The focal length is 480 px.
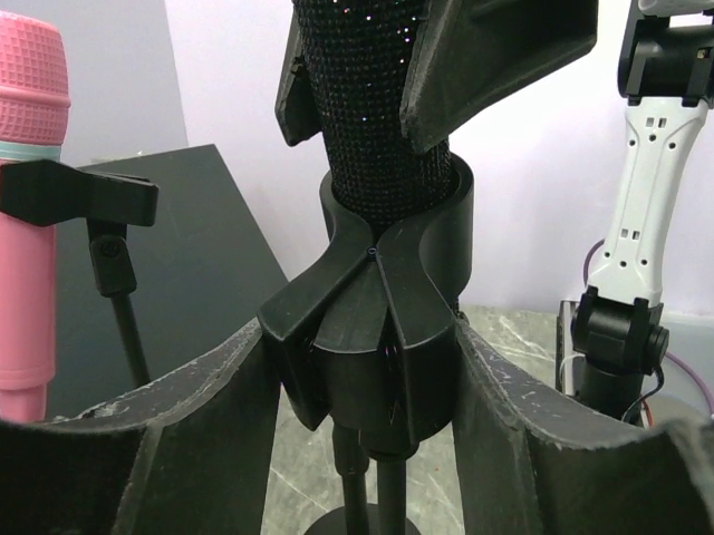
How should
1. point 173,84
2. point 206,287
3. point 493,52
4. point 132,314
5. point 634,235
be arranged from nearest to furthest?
point 493,52, point 132,314, point 634,235, point 206,287, point 173,84

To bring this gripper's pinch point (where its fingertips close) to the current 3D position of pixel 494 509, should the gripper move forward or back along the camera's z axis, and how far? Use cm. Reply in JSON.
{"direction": "back", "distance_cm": 6.2}

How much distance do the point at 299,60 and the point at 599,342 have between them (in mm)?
441

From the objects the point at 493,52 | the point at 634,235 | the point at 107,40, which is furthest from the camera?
the point at 107,40

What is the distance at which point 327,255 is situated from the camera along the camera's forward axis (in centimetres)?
13.5

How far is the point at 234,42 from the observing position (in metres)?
0.85

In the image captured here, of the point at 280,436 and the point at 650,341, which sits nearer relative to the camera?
the point at 650,341

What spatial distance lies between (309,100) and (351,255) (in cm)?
4.9

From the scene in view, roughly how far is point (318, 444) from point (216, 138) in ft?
2.10

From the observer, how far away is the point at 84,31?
0.74 m

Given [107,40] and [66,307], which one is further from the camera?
[107,40]

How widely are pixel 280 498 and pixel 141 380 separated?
0.19 meters

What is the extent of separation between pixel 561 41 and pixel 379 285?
92 millimetres

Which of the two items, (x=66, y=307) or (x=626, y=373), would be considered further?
(x=66, y=307)

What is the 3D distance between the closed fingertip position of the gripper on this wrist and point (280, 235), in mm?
822

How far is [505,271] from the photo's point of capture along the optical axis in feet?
2.66

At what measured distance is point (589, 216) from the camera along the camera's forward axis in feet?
2.40

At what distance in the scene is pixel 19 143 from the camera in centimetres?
25.5

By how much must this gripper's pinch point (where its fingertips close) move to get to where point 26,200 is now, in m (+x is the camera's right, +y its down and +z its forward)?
(-0.176, -0.054, 0.112)

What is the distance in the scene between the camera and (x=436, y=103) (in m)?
0.12

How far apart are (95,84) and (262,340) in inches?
31.88

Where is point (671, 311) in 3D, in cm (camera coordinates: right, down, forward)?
(50.5, 7.1, 73.6)

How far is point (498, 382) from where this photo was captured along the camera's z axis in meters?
0.09

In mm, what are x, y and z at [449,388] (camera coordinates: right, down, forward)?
(23, 30, 117)

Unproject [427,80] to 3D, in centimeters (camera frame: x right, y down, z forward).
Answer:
(1.7, -4.4, 11.3)

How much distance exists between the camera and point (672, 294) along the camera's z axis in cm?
72.9

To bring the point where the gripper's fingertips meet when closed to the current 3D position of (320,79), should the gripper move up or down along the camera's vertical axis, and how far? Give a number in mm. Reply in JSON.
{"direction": "up", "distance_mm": 69}
